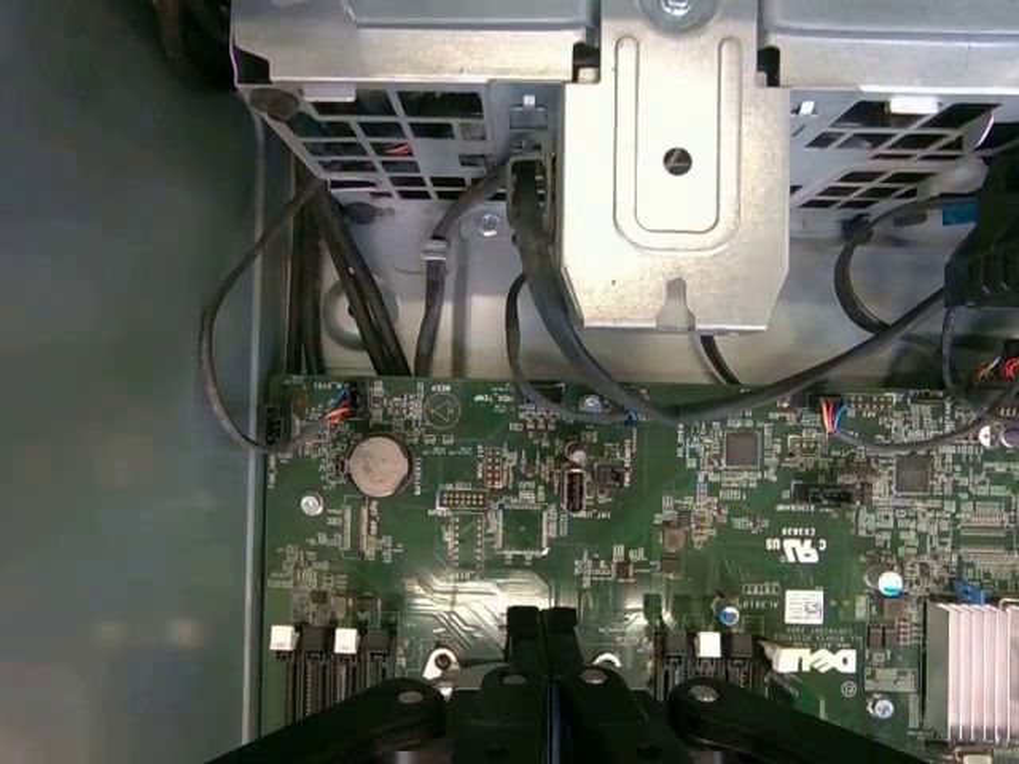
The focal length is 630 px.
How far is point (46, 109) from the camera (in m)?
0.114
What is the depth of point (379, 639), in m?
0.200
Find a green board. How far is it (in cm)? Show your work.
Pixel: (752, 513)
Edge pixels: (268, 485), (951, 588)
Apparent span = sqrt((951 - 268)^2 + (588 - 485)^2) = 691 px
Actual span: about 23.6 cm
Depth = focal length * actual span / apparent span = 630 * 23.6 / 691 = 21.5 cm
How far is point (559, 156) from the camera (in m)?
0.138
